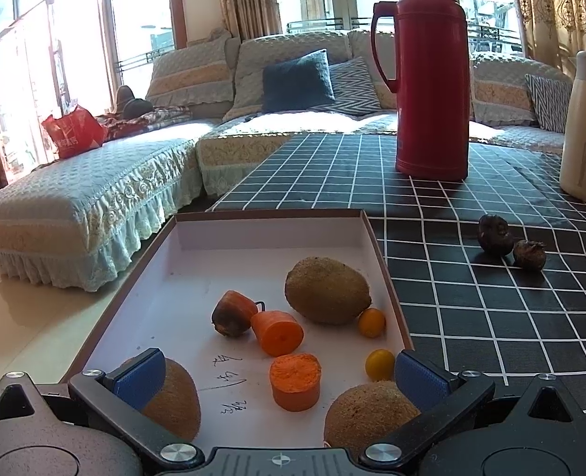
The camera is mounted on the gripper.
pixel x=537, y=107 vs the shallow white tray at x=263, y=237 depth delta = 116 cm.
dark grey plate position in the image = Not in view.
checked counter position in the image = x=516, y=319
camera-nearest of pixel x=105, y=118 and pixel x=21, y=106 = Pixel x=105, y=118.
